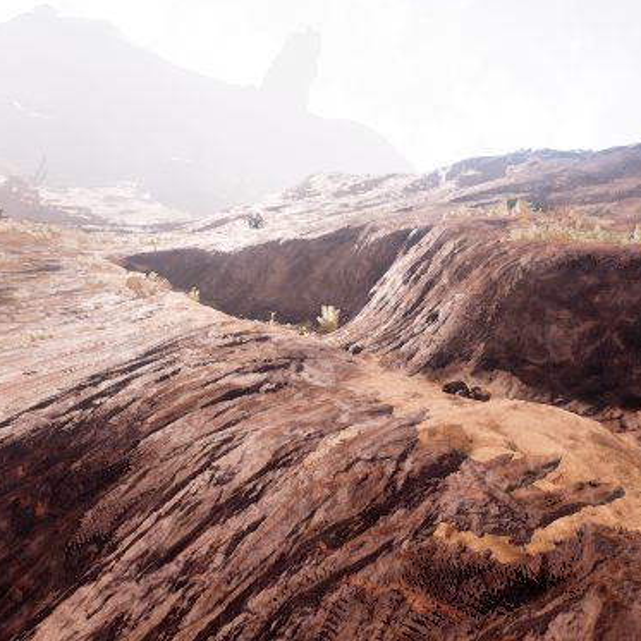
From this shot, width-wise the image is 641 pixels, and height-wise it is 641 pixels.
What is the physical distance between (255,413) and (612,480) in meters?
2.50

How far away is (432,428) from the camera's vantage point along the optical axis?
11.2 ft

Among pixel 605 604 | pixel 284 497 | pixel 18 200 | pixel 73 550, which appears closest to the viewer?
pixel 605 604

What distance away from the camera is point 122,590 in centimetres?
329

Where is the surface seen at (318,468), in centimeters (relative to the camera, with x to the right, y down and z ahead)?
(1, 82, 328)

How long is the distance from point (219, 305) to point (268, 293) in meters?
1.36

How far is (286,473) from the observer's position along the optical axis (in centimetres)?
336

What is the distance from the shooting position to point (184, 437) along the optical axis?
4320mm

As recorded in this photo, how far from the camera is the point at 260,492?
3321 mm

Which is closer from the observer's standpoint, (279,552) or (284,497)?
(279,552)

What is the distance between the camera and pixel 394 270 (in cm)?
1249

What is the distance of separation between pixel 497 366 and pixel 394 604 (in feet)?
17.9

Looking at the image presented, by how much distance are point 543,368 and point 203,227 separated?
33030 millimetres

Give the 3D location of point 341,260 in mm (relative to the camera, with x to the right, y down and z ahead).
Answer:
(602, -1649, 14608)

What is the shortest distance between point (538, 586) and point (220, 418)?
2.65 meters

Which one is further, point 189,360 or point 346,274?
point 346,274

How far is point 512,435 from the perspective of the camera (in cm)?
333

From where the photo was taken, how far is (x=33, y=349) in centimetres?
930

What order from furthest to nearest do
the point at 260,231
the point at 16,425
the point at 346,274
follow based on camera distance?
the point at 260,231
the point at 346,274
the point at 16,425

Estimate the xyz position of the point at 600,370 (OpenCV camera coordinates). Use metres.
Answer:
(3.64, 0.64, 6.89)

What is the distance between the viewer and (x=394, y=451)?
3.23m

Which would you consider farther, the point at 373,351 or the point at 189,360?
the point at 373,351

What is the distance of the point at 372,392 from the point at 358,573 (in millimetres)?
2002
